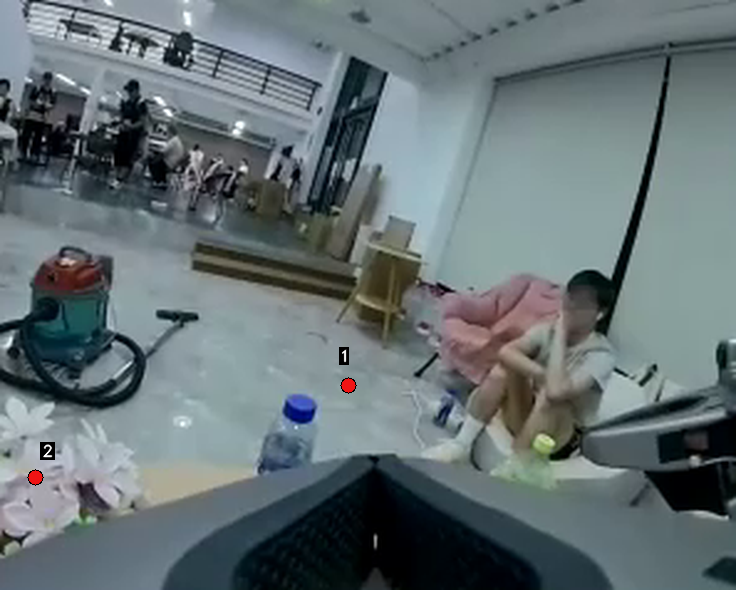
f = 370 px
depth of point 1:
2.03 m.
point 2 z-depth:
0.24 m.
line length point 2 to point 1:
1.83 m.
